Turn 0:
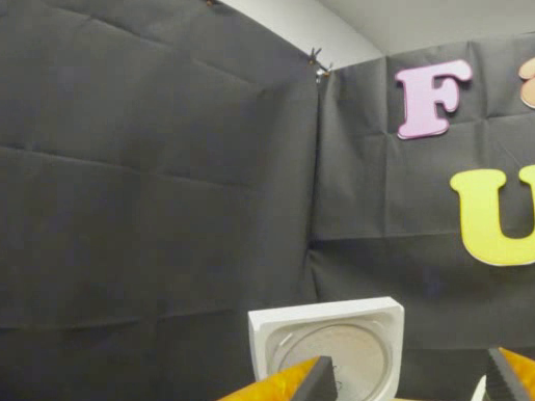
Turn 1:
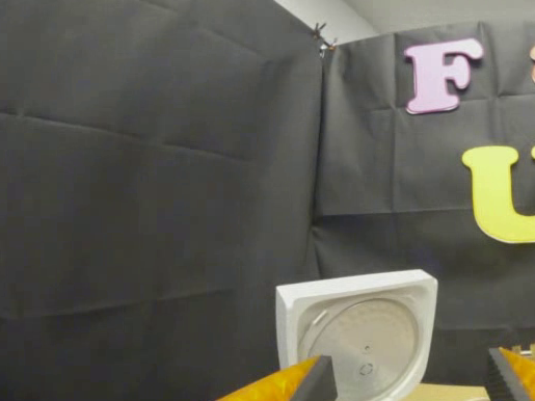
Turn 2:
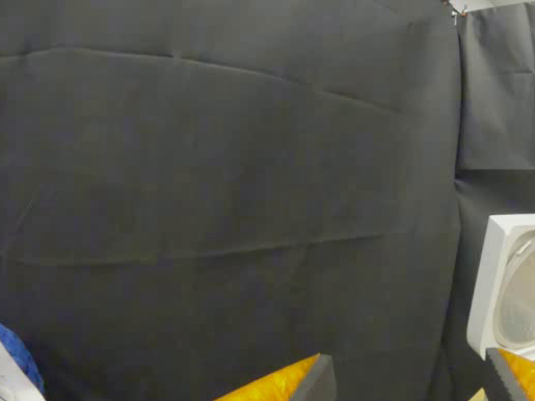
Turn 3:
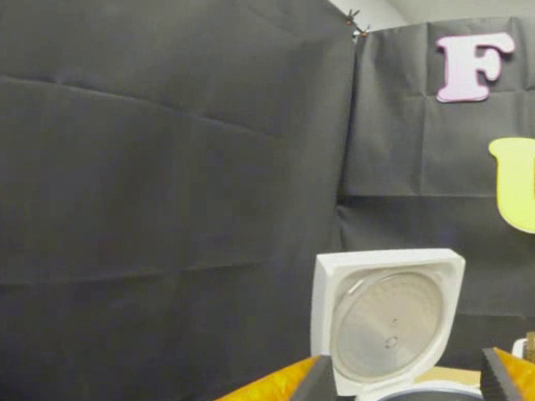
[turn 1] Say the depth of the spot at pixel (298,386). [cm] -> I'd estimate 11.5 centimetres.
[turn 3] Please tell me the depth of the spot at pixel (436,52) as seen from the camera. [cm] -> Its depth is about 106.2 centimetres.
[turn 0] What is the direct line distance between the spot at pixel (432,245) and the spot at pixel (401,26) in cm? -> I'd say 269.8 centimetres.
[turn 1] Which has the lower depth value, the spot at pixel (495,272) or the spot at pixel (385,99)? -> The spot at pixel (495,272) is the nearer one.
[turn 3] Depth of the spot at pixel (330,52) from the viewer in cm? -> Roughly 120.6 centimetres.
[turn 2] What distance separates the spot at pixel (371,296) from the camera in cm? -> The depth is 84.3 centimetres.
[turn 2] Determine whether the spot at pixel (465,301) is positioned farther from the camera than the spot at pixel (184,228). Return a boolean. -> True
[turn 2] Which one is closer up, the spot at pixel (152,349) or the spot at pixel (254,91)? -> Should be the spot at pixel (152,349).
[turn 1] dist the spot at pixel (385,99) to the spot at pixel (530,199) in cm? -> Best guess: 67.4 centimetres.
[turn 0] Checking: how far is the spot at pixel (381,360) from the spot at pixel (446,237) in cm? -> It comes to 56.2 centimetres.
